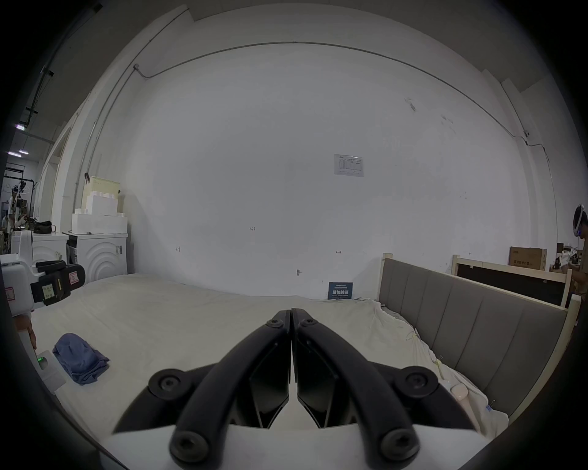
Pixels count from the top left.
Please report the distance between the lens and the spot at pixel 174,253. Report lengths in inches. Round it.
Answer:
About 48 inches from the camera.
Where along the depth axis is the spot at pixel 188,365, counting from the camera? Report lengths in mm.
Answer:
The depth is 382 millimetres.
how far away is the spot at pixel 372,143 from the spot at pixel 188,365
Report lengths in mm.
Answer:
roughly 1681 millimetres
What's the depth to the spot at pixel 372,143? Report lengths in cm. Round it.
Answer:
About 116 centimetres.
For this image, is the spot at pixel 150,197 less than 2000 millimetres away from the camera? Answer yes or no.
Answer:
yes
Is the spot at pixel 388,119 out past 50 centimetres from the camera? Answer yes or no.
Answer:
yes
